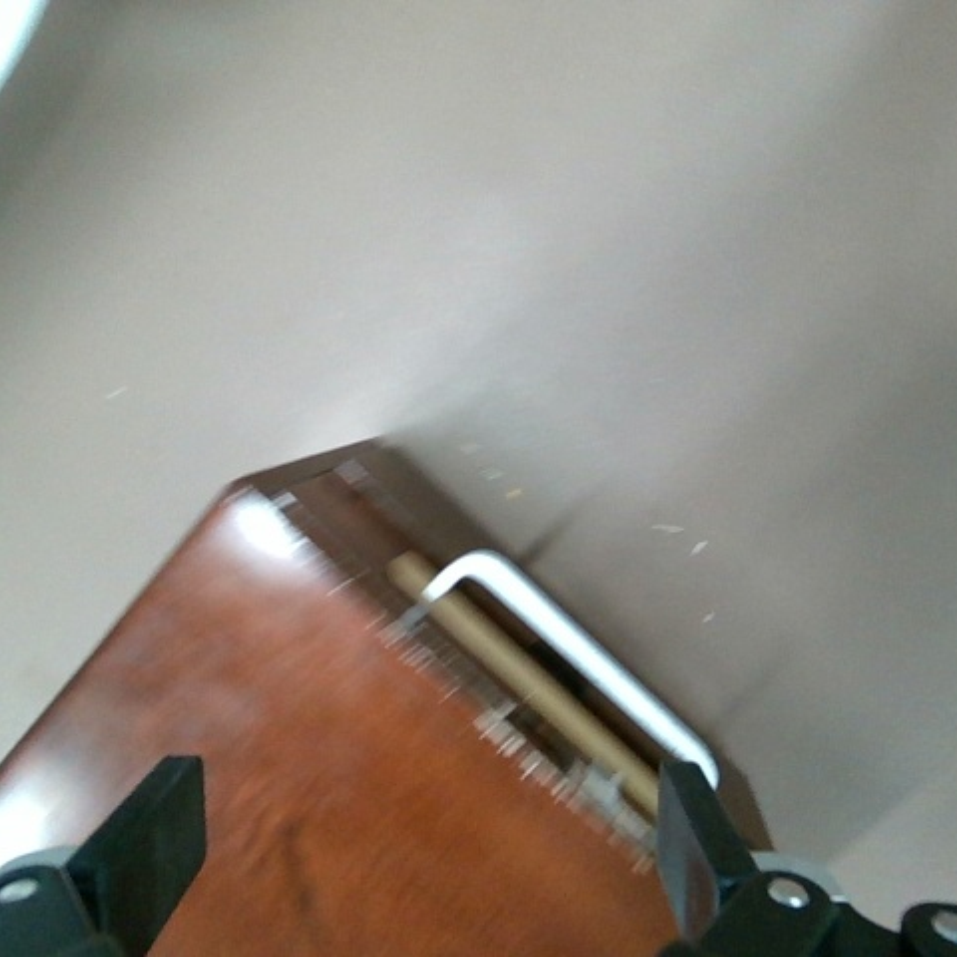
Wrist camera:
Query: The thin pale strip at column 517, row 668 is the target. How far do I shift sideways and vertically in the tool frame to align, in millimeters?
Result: right: 26 millimeters, then down: 40 millimeters
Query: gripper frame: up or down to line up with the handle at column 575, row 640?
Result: down
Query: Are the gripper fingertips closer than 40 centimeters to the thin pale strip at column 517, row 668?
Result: yes
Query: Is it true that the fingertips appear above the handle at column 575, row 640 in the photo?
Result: no
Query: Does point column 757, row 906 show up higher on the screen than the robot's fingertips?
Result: no
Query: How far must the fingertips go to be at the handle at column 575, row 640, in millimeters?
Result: 200 millimeters
